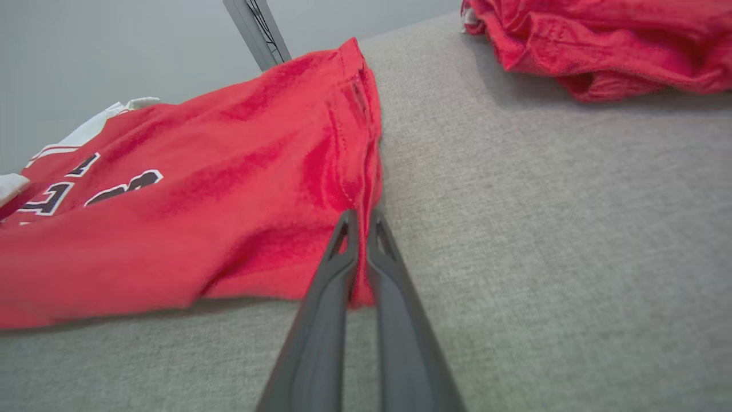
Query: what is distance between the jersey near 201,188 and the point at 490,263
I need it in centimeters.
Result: 15.5 cm.
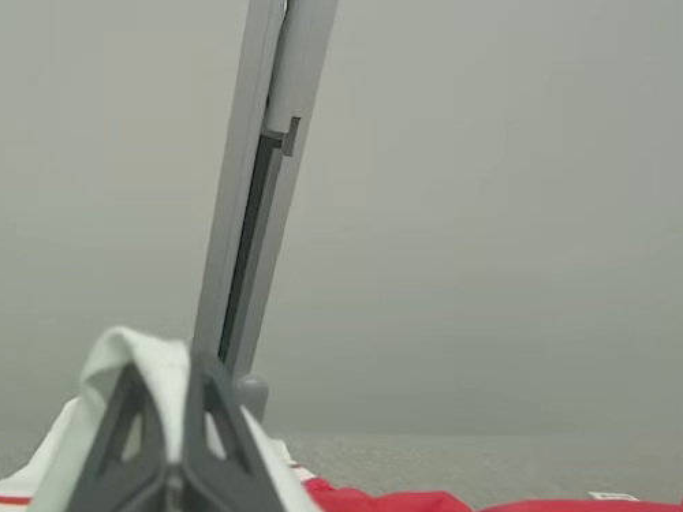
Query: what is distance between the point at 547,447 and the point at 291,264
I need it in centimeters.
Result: 30.4 cm.
